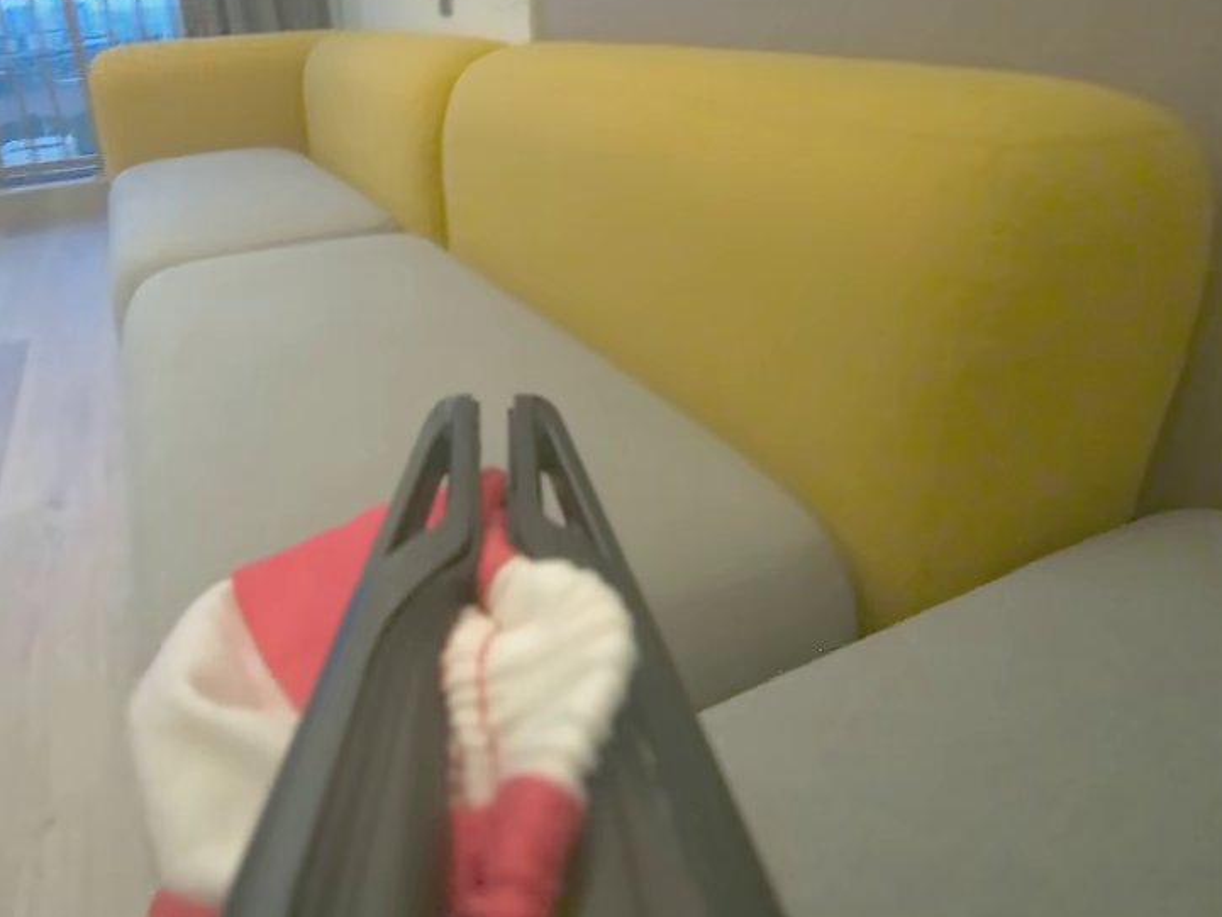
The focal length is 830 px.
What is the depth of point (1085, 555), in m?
0.628
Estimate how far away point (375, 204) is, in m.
1.869
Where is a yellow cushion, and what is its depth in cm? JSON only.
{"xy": [873, 251], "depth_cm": 67.5}
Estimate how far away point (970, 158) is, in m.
0.619
